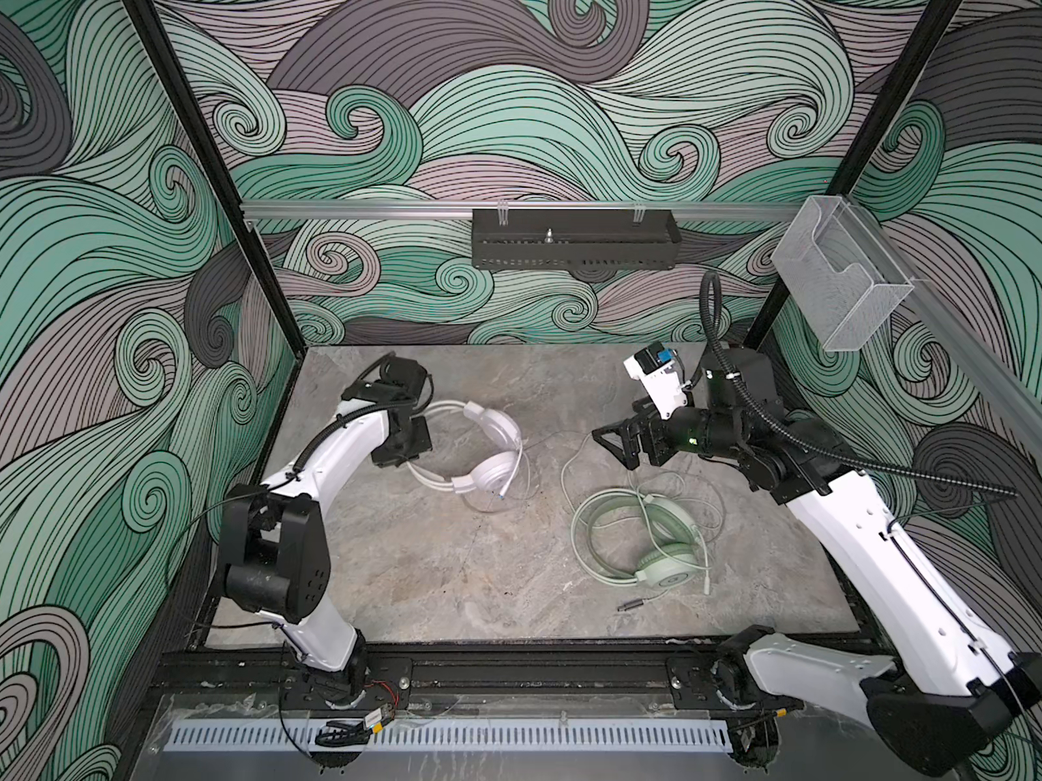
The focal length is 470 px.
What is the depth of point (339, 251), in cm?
108.2
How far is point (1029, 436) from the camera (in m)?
0.590
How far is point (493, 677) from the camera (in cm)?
75.6
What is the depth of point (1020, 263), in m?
0.631
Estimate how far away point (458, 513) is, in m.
0.949
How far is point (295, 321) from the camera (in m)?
1.220
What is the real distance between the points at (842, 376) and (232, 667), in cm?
123.5
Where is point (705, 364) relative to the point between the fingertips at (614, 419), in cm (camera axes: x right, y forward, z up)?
6.1, -17.1, 7.3
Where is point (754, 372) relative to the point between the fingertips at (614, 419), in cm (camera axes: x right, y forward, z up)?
9.6, -20.5, 6.3
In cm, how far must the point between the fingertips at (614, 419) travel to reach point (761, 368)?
23.8
